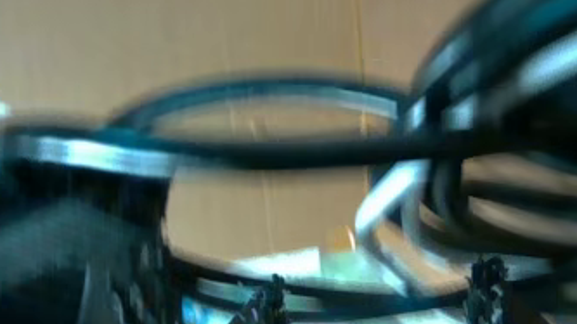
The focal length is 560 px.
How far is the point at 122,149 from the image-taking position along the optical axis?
4.45 inches

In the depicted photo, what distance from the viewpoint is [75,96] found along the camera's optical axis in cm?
86.3

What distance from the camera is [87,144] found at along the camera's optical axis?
0.375 feet

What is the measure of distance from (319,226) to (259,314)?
0.882 metres

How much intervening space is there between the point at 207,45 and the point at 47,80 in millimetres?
232

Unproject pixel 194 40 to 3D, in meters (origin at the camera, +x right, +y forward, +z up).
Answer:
(-0.140, 0.868, 0.186)

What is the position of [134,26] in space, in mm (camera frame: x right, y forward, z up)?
(-226, 853, 202)

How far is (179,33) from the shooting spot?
0.863m

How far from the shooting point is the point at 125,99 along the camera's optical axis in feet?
2.866

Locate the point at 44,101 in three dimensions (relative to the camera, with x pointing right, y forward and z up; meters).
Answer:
(-0.352, 0.860, 0.090)

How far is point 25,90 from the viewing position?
854 mm

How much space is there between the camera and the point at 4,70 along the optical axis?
2.770 ft

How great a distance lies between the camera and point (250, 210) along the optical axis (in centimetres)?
93.9

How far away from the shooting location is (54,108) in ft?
2.832
